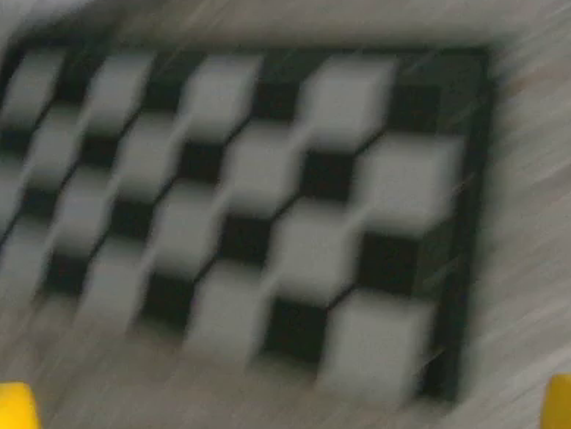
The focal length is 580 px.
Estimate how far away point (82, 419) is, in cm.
37.4
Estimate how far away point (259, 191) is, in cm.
31.4
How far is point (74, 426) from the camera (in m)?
0.376
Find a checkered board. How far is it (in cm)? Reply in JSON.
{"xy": [250, 200], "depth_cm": 31.5}
